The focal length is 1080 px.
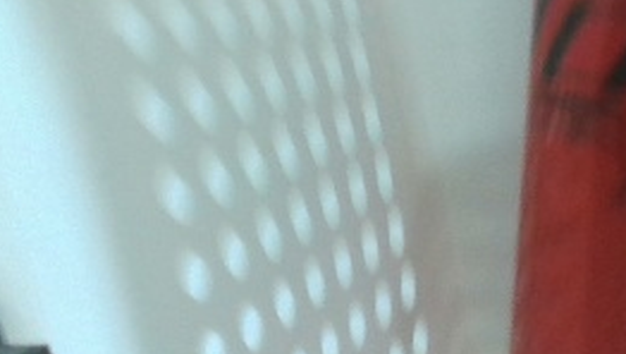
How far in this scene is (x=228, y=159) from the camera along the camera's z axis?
0.726 feet

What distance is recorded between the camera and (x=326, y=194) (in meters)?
0.246

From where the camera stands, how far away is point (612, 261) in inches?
8.96

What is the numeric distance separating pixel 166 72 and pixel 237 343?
54mm

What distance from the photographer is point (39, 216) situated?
19.4cm

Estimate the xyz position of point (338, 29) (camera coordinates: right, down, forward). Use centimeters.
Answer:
(0.6, -3.6, 26.4)

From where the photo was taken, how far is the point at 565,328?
23.7 centimetres

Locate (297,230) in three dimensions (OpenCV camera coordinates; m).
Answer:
(-0.003, 0.012, 0.235)

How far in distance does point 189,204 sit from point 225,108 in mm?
23

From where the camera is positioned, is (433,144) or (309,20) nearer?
(309,20)

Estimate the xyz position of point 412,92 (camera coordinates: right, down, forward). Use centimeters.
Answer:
(2.7, -2.3, 29.7)

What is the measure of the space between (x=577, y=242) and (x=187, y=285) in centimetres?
8.4

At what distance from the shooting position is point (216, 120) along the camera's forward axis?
0.221 m

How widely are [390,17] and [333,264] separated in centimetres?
8.1

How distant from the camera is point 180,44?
0.217 metres

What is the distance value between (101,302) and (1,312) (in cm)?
21.9

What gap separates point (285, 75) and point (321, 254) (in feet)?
0.133

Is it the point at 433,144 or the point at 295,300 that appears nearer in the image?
the point at 295,300

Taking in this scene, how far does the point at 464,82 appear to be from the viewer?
292 millimetres

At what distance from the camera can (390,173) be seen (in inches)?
10.98
